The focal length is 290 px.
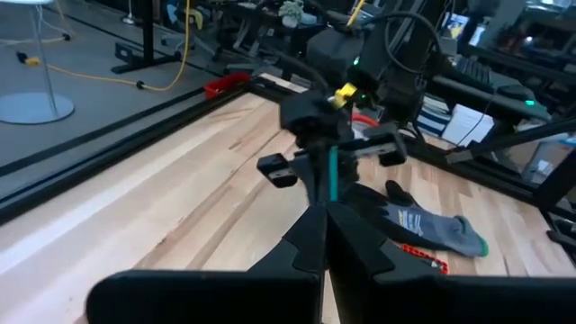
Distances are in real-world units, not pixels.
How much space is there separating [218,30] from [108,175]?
3381 millimetres

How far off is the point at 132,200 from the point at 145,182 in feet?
0.12

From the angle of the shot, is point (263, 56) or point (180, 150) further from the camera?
point (263, 56)

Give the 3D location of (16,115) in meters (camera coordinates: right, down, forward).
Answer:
(-1.598, -0.288, 1.683)

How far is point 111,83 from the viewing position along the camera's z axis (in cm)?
231.4

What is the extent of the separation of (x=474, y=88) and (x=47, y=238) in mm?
1094

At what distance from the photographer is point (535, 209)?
24.65 inches

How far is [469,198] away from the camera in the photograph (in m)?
0.59

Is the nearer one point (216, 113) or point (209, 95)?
point (216, 113)

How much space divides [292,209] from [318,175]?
4.59 inches

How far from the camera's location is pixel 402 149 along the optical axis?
12.48 inches

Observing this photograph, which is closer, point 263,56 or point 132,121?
point 132,121

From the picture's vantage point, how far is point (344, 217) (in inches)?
3.47

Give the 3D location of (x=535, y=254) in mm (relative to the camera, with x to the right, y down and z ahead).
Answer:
(416, 152, 492)

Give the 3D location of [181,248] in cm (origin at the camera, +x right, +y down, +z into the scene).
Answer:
(-12.5, 9.6, 33.2)

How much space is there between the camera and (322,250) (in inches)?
2.70

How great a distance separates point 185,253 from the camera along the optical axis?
0.33 meters

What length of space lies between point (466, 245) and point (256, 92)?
1.864 feet

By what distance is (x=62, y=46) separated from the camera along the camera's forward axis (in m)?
2.66

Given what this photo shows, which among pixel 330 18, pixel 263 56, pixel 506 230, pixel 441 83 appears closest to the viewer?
pixel 506 230

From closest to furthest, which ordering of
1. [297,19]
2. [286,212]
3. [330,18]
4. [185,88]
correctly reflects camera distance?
[286,212] → [330,18] → [297,19] → [185,88]

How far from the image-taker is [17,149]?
148.5 cm

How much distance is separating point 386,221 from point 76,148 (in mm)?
1784
